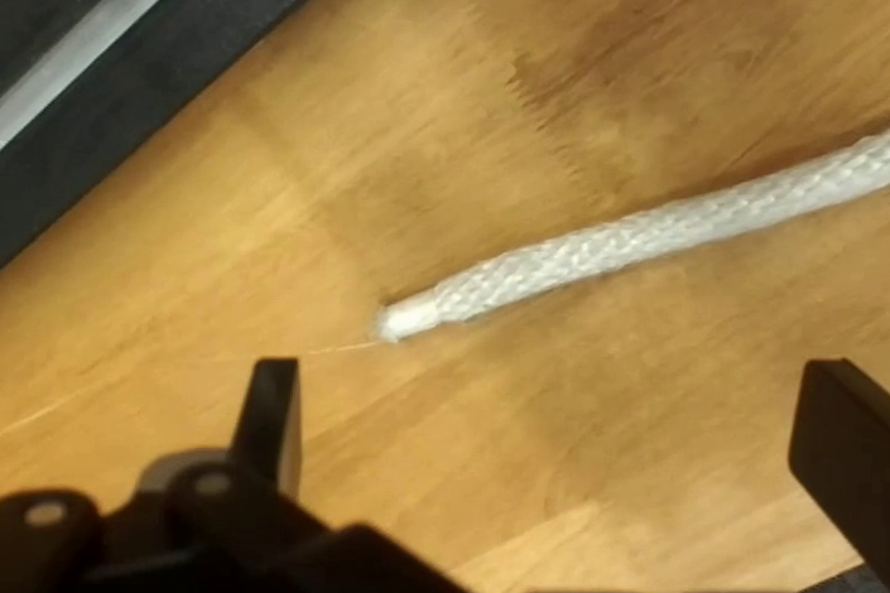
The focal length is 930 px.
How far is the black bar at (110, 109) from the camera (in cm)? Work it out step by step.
Actual size ≈ 2.7 cm
Edges: (81, 77), (141, 144)
Size in the image = √((141 − 81)² + (144 − 77)²) = 90 px
Distance from the camera = focal length × actual size ÷ size in the image = 930 × 2.7 ÷ 90 = 27.9 cm
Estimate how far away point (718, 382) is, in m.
0.333
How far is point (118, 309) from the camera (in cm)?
37.4
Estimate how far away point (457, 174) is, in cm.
33.0
